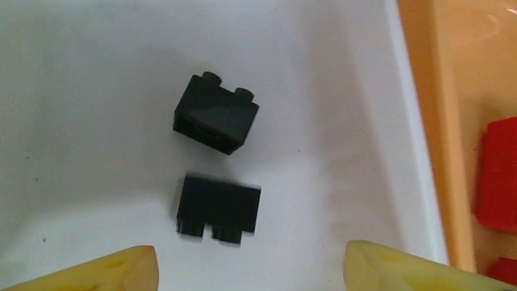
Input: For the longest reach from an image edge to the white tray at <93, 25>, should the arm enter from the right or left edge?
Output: right
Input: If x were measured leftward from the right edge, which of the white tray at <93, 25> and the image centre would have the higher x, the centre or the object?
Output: the object
